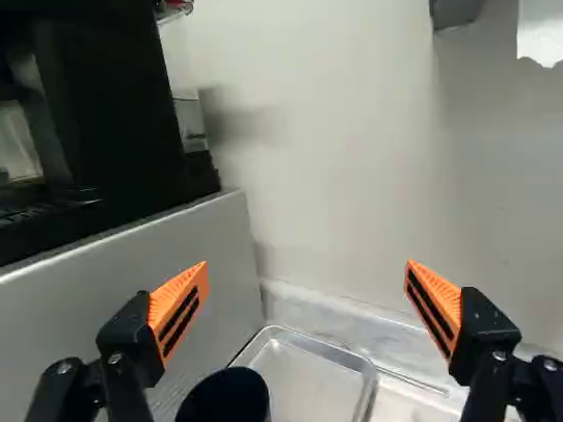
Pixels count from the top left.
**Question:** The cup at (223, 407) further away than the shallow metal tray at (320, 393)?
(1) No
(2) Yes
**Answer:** 1

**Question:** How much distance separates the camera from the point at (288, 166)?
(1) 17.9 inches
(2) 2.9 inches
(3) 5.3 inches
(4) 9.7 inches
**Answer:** 1

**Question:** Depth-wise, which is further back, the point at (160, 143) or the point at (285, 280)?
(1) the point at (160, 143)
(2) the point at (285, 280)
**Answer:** 2

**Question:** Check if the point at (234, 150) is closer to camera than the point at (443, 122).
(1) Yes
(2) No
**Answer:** 2

